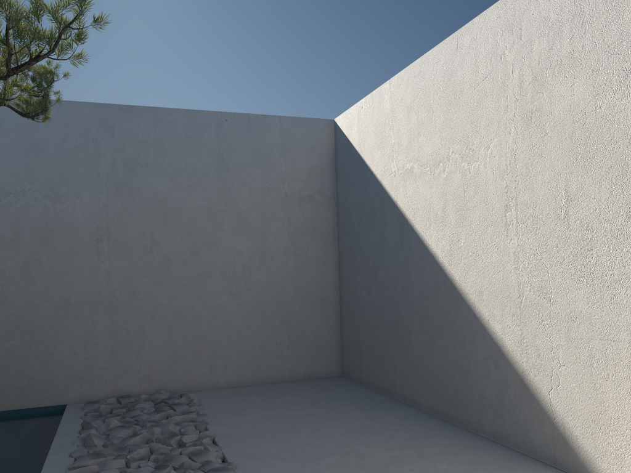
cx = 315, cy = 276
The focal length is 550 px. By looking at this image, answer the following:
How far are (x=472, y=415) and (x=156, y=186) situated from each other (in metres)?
3.49

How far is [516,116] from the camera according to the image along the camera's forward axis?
3.23 metres

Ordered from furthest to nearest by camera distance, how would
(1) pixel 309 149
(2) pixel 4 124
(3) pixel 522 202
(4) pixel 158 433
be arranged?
1. (1) pixel 309 149
2. (2) pixel 4 124
3. (4) pixel 158 433
4. (3) pixel 522 202

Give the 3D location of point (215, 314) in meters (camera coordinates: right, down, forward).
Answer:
(-0.99, 0.38, 5.40)

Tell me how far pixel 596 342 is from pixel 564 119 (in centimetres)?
118

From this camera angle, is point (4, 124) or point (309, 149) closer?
point (4, 124)

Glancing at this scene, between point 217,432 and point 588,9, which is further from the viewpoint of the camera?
point 217,432

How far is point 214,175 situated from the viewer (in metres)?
5.40

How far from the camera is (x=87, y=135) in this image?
16.4 ft

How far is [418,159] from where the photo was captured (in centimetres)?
427

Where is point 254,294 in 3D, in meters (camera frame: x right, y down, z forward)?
(-0.62, 0.18, 5.54)

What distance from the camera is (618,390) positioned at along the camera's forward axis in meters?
2.63

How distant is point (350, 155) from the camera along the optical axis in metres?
5.48

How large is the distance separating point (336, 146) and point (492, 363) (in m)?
3.15

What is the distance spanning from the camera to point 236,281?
18.0ft

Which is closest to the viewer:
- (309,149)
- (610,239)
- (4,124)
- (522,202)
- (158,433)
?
(610,239)

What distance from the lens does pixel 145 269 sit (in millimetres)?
5173

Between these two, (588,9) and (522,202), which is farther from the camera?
(522,202)

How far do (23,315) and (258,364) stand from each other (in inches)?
86.8

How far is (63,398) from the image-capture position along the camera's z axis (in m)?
4.92

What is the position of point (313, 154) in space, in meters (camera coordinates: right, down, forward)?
(-0.02, -1.28, 5.76)

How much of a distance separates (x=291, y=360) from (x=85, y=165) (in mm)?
2737

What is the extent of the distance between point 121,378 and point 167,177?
1.96m
